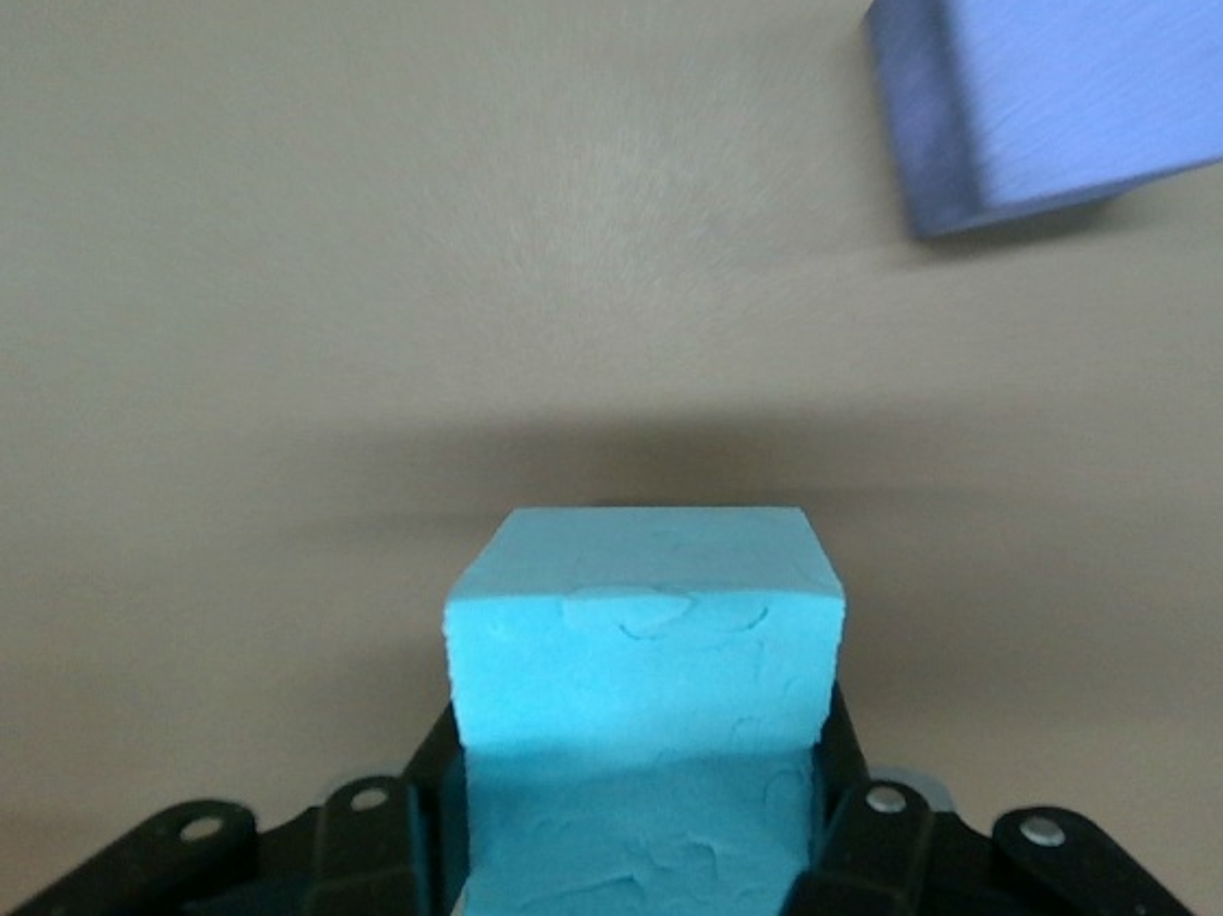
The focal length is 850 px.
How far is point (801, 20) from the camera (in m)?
0.216
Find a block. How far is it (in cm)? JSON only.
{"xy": [640, 653], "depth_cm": 12.9}
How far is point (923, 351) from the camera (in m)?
0.225
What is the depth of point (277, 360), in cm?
21.9
